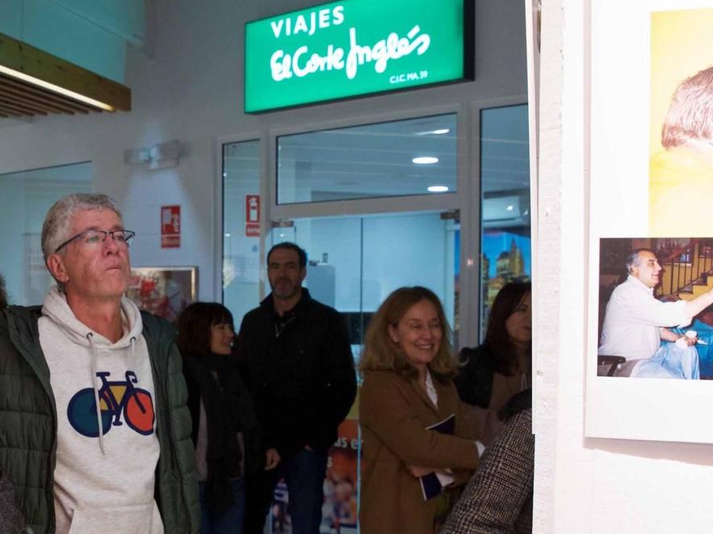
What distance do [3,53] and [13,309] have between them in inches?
179

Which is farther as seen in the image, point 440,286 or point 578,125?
point 440,286

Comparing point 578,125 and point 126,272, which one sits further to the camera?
point 126,272

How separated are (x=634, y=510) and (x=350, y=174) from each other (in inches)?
221

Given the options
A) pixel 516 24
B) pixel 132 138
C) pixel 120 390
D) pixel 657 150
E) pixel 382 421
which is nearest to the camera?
pixel 657 150

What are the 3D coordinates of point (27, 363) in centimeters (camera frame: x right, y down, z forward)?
(-75, 22, 209)

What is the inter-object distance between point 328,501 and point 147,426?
4234 millimetres

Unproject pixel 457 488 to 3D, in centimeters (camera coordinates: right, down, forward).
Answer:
(34, 75, 326)

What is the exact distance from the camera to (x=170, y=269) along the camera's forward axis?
7.10 metres

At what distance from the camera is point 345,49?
20.7ft

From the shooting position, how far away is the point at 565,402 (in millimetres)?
1027

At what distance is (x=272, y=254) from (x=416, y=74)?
5.43ft

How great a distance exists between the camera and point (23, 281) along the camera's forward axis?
850cm

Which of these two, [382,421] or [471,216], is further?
[471,216]

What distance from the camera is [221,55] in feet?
23.2

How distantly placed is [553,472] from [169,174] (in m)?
6.45

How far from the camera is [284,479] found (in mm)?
4892

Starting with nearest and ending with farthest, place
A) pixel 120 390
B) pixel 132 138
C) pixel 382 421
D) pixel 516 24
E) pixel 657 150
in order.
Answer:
1. pixel 657 150
2. pixel 120 390
3. pixel 382 421
4. pixel 516 24
5. pixel 132 138

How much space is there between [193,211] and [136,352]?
16.0ft

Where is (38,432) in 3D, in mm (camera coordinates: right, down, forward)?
(-715, 372, 2058)

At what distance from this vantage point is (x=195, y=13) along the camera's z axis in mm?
7252

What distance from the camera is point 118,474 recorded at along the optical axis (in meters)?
2.13

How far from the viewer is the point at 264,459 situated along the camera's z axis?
415 centimetres
